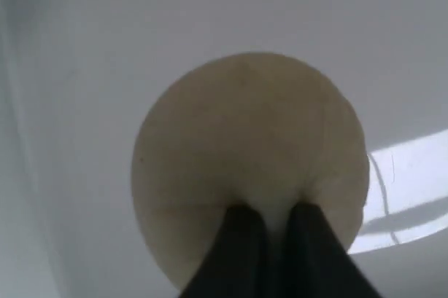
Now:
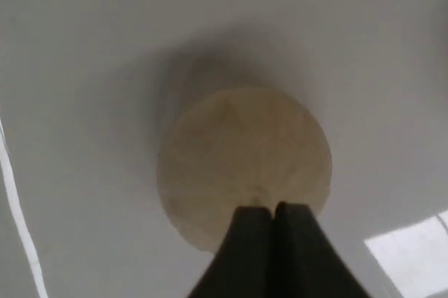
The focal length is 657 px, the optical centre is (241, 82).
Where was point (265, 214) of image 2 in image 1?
on the gripper
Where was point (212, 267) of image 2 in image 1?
on the gripper
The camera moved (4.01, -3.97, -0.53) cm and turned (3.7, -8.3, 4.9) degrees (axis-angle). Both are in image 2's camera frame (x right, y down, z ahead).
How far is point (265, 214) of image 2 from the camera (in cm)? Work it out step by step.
Match in image 1: it moves with the camera, so can't triangulate
Estimated depth ≈ 11.1 cm
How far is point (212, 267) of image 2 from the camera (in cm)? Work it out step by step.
Match in image 1: it moves with the camera, so can't triangulate
Estimated depth ≈ 9.2 cm
